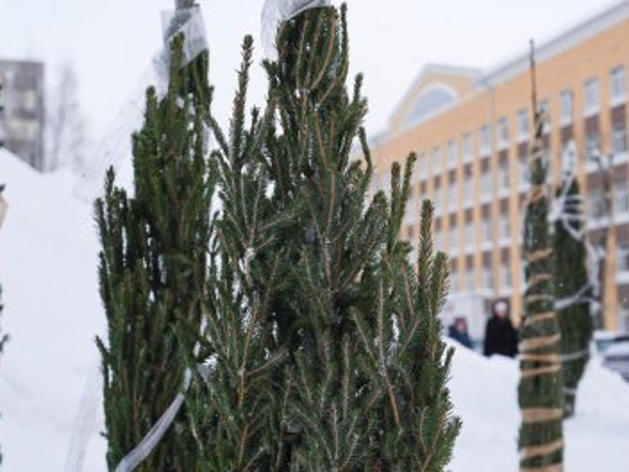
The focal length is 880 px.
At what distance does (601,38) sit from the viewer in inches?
1524

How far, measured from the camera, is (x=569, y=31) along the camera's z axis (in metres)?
40.1

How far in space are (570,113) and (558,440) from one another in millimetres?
37937

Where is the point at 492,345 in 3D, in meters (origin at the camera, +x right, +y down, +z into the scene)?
(2.73, 1.69, 13.30)

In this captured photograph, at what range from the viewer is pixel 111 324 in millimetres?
3317

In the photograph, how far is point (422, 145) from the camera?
51697 mm

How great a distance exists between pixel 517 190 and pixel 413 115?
1192cm

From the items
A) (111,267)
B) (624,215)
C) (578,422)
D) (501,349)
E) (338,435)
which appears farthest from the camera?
(624,215)

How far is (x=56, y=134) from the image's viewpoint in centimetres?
4115

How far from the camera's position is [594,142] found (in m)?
39.3

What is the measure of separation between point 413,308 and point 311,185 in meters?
0.45

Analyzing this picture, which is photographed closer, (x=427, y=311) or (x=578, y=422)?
(x=427, y=311)

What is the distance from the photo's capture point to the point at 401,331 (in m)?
2.24

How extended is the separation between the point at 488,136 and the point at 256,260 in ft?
151

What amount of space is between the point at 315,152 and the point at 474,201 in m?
48.7

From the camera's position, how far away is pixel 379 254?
2.39 meters

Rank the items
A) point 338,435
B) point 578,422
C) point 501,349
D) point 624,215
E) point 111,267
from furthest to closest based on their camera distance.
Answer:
point 624,215 → point 501,349 → point 578,422 → point 111,267 → point 338,435

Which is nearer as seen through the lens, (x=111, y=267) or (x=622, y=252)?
(x=111, y=267)

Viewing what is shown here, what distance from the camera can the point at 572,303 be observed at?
407 inches

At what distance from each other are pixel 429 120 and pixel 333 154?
49.9 metres

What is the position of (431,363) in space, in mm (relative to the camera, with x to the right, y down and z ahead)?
(300, 327, 2226)

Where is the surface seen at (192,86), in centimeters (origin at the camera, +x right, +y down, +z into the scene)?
(-54, -66, 391)

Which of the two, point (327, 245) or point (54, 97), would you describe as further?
point (54, 97)
